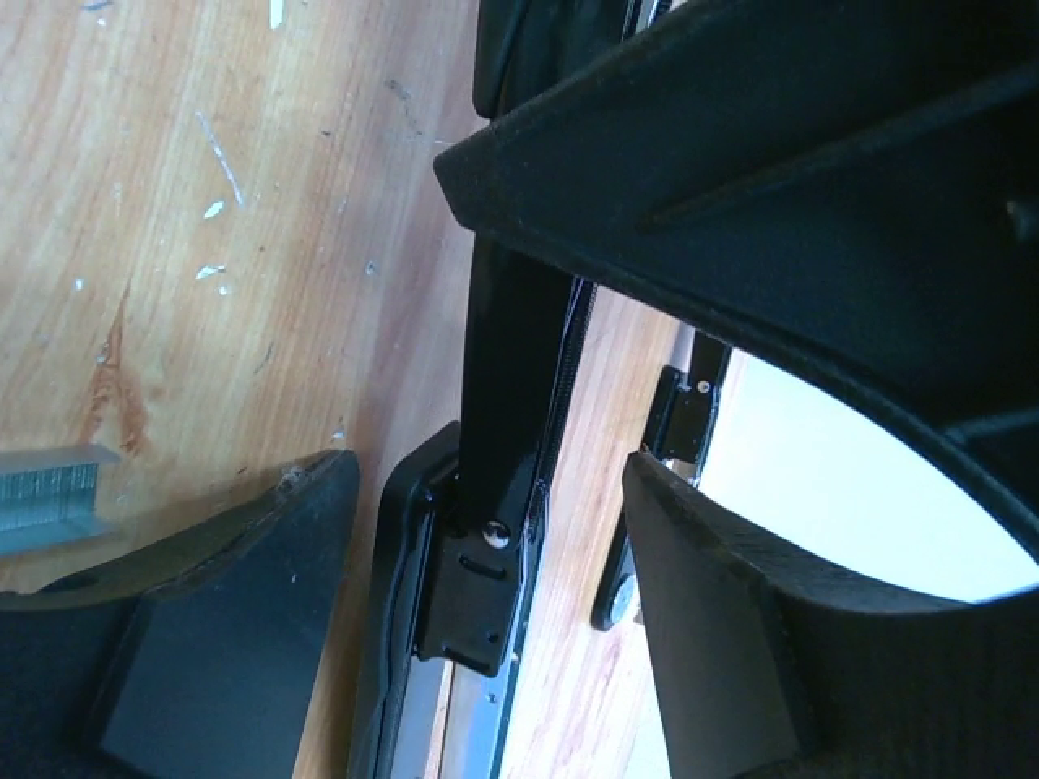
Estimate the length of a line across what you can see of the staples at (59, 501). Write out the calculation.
Actual span: about 1.5 cm
Edge pixels: (59, 448), (59, 544)
Apparent span = 544 - 448 = 96 px
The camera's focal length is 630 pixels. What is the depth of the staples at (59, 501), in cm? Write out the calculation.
Distance from the camera = focal length * actual span / apparent span = 630 * 1.5 / 96 = 9.8 cm
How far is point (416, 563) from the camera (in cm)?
14.3
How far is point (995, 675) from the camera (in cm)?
4.0
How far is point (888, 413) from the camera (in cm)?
8.4
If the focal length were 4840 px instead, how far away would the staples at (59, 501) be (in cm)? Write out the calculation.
Distance from the camera = focal length * actual span / apparent span = 4840 * 1.5 / 96 = 75.6 cm
